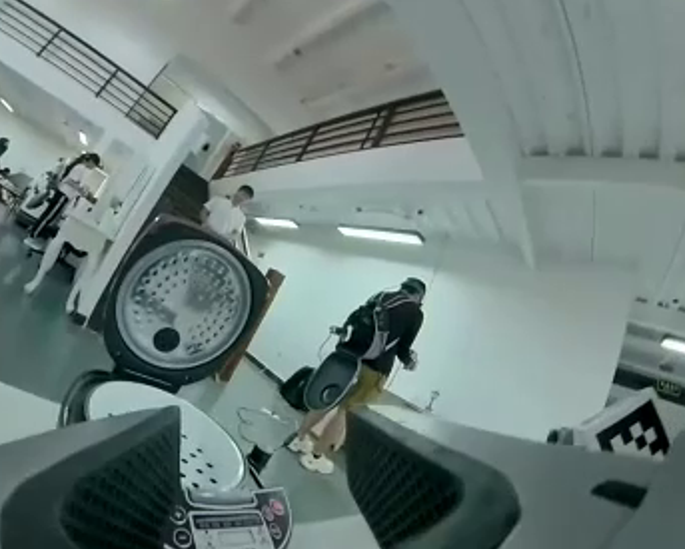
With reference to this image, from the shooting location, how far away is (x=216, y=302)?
488 mm

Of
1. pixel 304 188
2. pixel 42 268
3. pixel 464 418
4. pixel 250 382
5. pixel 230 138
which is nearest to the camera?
pixel 42 268

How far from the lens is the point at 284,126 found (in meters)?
6.337

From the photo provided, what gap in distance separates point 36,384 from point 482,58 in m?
2.944

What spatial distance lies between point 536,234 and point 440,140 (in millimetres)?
1179

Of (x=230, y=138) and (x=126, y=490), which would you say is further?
(x=230, y=138)

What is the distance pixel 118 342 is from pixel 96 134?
20.319 ft

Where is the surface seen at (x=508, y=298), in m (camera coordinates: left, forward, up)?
(-1.666, 2.973, -0.241)

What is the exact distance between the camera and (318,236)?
485.2cm

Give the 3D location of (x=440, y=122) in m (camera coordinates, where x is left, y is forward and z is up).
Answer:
(-1.048, 2.908, 1.516)

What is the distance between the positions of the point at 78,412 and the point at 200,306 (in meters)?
0.255

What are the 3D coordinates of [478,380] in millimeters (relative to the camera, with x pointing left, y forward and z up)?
(-1297, 2761, -978)

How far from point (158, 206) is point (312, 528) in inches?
100.03

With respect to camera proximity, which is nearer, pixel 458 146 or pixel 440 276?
pixel 458 146

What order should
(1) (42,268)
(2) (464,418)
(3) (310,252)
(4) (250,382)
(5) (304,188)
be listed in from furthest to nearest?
1. (3) (310,252)
2. (5) (304,188)
3. (4) (250,382)
4. (2) (464,418)
5. (1) (42,268)

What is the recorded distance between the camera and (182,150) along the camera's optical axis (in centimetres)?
215.4

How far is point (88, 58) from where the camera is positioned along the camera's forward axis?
344.2 centimetres

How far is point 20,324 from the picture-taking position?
1.247 metres

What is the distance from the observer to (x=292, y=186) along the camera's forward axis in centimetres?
392.6

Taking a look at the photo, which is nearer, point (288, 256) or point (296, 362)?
point (296, 362)

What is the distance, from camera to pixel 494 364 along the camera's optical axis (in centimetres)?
275.7

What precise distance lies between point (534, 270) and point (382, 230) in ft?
5.430

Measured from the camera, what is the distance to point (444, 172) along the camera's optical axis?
245.3 cm
